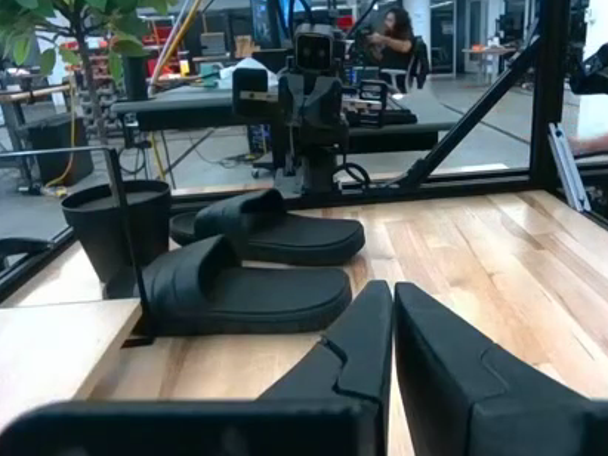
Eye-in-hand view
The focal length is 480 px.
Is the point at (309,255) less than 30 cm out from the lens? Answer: no
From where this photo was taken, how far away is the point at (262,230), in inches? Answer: approximately 24.5 in
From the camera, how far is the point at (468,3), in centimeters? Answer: approximately 384.3 cm
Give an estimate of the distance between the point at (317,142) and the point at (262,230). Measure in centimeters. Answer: approximately 18.9 cm
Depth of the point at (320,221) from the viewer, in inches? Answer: approximately 24.5 in
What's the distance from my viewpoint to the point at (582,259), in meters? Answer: approximately 0.521 m
